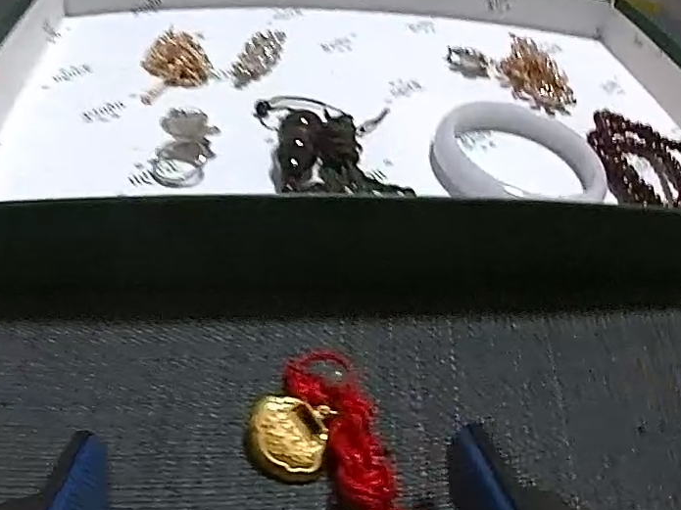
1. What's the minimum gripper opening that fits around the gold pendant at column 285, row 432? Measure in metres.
My estimate is 0.018 m.
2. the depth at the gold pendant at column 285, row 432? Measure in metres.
It's 0.131 m away.
